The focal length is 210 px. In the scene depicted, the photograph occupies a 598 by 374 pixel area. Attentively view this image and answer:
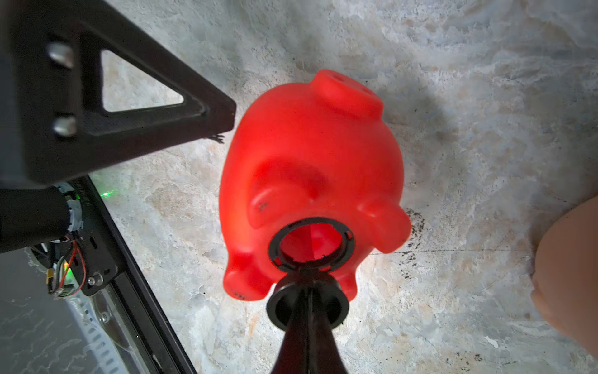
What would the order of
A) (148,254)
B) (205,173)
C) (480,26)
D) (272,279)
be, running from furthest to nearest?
(148,254)
(205,173)
(480,26)
(272,279)

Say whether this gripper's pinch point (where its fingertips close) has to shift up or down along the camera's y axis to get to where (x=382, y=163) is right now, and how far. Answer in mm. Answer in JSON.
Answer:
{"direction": "up", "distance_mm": 59}

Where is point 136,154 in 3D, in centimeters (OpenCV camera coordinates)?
(-6.7, -1.1, 8.4)

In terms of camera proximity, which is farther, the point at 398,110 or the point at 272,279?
the point at 398,110

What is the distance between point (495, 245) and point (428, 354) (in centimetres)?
10.5

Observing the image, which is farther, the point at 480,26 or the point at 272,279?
the point at 480,26

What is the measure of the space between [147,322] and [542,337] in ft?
1.291

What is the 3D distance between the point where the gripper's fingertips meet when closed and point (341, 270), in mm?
23

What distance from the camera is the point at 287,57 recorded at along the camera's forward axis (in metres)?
0.192

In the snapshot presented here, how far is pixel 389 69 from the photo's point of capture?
0.173 metres

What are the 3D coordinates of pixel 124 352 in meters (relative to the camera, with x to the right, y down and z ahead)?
(-0.231, 0.200, 0.269)

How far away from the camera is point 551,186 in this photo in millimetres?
155

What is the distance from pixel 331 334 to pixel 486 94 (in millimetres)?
192

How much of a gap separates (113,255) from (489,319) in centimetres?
38.8

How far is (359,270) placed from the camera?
192 mm

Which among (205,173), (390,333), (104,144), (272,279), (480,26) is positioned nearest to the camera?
(104,144)

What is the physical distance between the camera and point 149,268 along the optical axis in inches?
9.90

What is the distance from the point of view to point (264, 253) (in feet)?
0.309

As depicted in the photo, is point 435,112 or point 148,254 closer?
point 435,112

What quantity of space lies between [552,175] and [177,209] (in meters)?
0.336

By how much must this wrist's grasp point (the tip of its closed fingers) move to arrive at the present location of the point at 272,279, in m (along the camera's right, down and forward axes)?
(-0.016, -0.008, 0.006)

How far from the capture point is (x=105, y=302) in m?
0.268

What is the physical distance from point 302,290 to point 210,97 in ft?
0.300

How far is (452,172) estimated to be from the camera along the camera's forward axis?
0.168 meters

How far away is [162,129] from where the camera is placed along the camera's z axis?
0.089 metres

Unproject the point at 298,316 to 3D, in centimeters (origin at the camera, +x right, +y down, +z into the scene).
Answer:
(-0.2, 4.5, 7.7)

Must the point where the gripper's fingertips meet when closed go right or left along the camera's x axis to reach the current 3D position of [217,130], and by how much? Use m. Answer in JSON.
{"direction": "left", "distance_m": 0.045}
